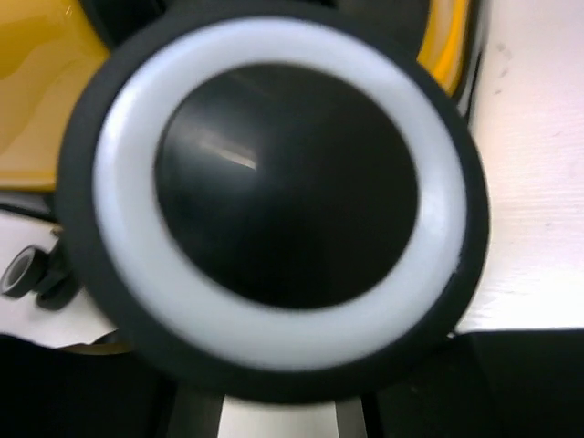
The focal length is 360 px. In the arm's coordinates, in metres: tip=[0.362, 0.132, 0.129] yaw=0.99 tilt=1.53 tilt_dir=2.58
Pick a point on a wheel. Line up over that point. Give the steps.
Wheel: pixel (272, 192)
Going straight down, the gripper lands at: (355, 346)
Error right in the picture ≈ 0.038 m (measured in the arm's xy plane; from this camera angle, the point appears left of the landing spot)
Error up in the picture ≈ -0.037 m (measured in the arm's xy plane; from this camera angle, the point appears above the landing spot)
Picture right, in the arm's axes = (cos(yaw), sin(yaw)) = (cos(0.99), sin(0.99)) = (0.549, 0.836)
Picture up, in the arm's axes = (-sin(yaw), cos(yaw)) = (-0.836, 0.549)
Move = error right * picture right + error up * picture up = 0.038 * (0.549, 0.836) + (-0.037) * (-0.836, 0.549) = (0.052, 0.011) m
Target = tip + move = (0.362, 0.132) + (0.052, 0.011) = (0.414, 0.143) m
Length of the move = sqrt(0.052^2 + 0.011^2) = 0.053 m
Lined up to begin with (within 0.02 m)? 0.053 >= 0.02, so no
